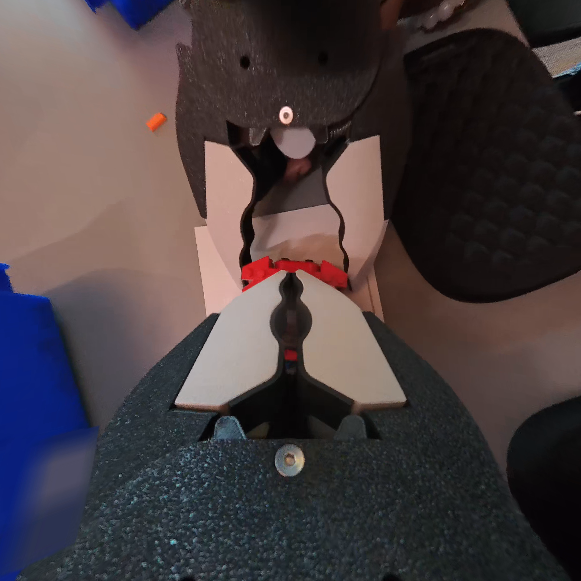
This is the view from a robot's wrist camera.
Prompt: Estimate the camera's range to point 89,333.
(1) 8 inches (2) 4 inches (3) 5 inches (4) 2 inches
Response: 1

Prompt: Which one's nearer, point 535,369 or point 46,0?
(1) point 535,369 (2) point 46,0
Response: 1

Prompt: Please tell me the depth of point 203,154 as seen from the camera.
(1) 3 inches (2) 5 inches
Response: 2

Prompt: Tell me the distance from the viewpoint to point 360,105.
(1) 30 inches (2) 4 inches (3) 15 inches (4) 8 inches
Response: 2

Prompt: Range to point 239,128?
(1) 5 inches (2) 2 inches
Response: 1

